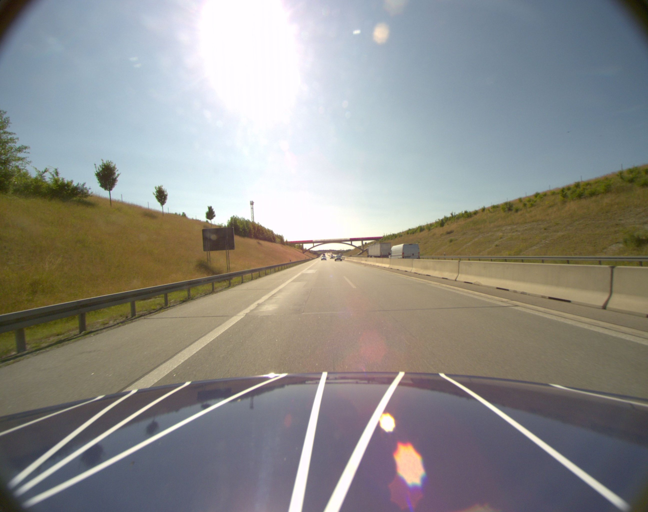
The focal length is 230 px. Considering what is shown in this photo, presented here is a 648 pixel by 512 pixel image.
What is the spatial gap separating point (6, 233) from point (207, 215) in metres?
44.1

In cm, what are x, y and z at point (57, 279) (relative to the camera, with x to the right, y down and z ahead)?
(-1168, 93, 993)

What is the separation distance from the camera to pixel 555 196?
3896cm

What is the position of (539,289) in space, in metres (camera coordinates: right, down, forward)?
(6.63, 0.95, 7.03)

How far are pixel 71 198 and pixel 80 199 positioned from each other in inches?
49.8

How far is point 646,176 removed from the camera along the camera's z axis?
2746 centimetres

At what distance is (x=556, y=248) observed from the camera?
25.2 metres

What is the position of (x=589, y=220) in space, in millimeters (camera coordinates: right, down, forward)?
(30998, -4507, 26734)

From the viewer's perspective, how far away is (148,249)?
18.7 metres

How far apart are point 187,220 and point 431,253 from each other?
152 feet

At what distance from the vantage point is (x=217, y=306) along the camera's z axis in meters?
8.04

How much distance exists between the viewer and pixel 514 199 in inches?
2098

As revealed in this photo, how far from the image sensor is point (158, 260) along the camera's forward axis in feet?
58.4

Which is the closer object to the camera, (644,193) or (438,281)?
(438,281)

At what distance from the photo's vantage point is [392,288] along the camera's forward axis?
413 inches

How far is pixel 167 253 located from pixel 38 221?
7.29 m

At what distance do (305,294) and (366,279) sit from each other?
5.78m

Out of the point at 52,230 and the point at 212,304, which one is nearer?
the point at 212,304

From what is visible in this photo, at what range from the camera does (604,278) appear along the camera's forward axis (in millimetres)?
5405

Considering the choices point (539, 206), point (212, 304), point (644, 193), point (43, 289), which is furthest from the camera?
point (539, 206)

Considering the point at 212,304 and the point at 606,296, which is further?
the point at 212,304

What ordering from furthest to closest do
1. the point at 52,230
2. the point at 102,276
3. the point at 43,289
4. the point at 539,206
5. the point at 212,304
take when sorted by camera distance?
the point at 539,206 → the point at 52,230 → the point at 102,276 → the point at 43,289 → the point at 212,304

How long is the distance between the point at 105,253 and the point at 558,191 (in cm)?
6193
